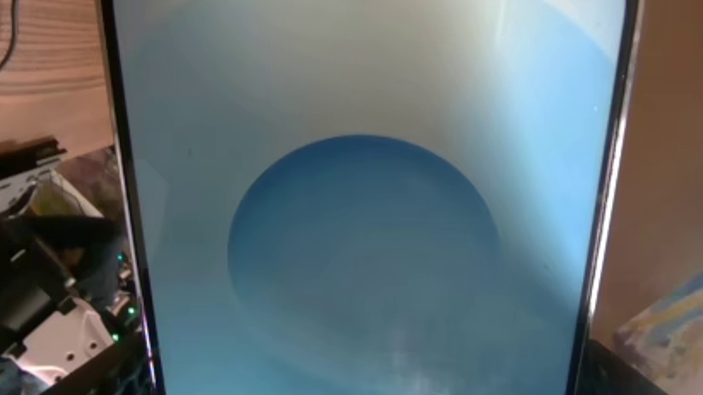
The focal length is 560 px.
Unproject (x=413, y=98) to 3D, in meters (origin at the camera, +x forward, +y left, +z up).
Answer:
(0.077, -0.009, 0.014)

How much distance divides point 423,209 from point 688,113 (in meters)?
0.896

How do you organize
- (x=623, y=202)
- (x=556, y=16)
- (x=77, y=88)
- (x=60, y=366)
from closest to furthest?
1. (x=556, y=16)
2. (x=60, y=366)
3. (x=77, y=88)
4. (x=623, y=202)

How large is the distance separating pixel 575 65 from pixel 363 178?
33 mm

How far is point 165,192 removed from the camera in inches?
3.31

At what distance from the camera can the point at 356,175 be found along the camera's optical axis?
0.082 meters

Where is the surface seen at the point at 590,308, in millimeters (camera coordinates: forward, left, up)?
(87, -38, -17)

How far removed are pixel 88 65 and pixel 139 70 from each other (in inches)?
20.41

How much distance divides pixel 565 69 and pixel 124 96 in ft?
0.203

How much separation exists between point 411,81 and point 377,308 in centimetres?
3.7

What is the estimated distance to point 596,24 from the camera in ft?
0.235

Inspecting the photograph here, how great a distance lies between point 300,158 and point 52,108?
1.804 feet

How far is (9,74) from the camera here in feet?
1.446

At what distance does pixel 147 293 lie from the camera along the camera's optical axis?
0.090 meters

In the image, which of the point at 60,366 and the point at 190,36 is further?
the point at 60,366

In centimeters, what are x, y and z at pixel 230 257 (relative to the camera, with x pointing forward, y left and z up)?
(8.8, 1.9, -0.9)

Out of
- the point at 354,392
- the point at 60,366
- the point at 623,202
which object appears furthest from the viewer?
the point at 623,202

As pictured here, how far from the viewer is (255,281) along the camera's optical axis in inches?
3.50

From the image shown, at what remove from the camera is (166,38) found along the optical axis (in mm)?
76

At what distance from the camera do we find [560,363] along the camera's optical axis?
0.296ft

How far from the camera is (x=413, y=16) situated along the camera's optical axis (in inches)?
2.88

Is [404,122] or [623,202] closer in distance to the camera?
[404,122]

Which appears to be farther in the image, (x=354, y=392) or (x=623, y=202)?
(x=623, y=202)
